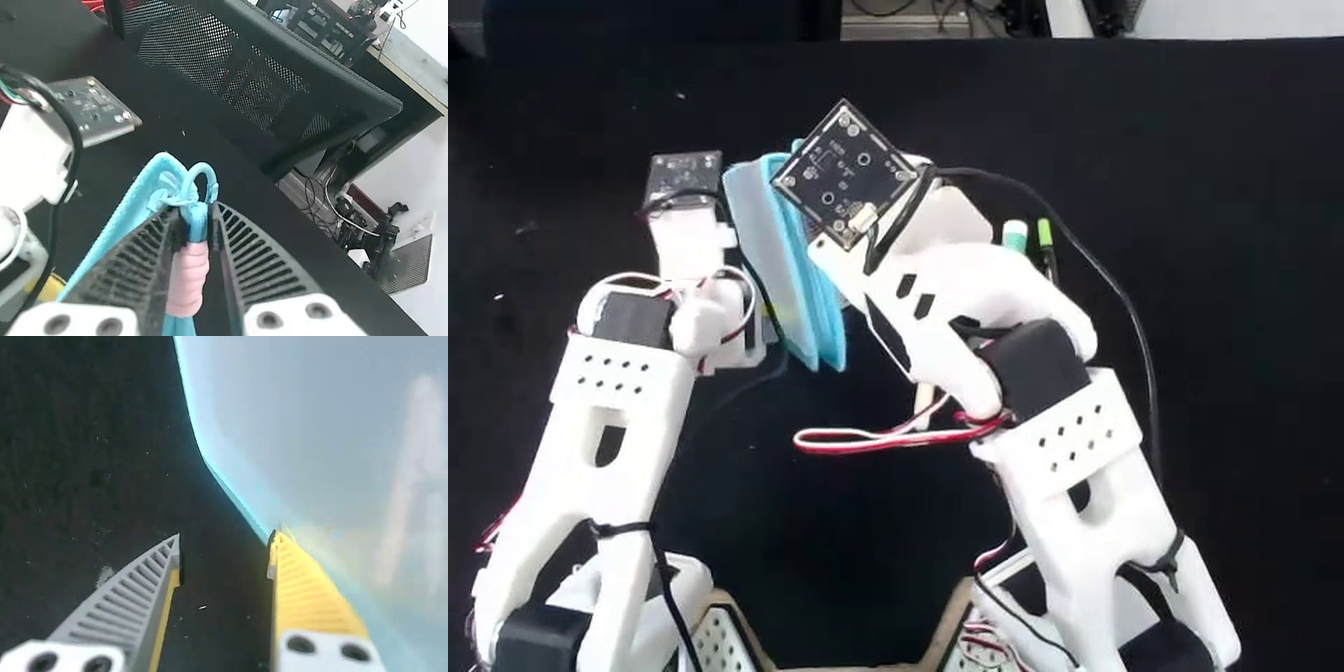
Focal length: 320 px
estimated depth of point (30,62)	0.5 metres
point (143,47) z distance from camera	0.6 metres
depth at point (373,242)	1.4 metres
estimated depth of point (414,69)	1.3 metres
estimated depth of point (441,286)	1.0 metres
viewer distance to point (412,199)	1.5 metres
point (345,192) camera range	1.6 metres
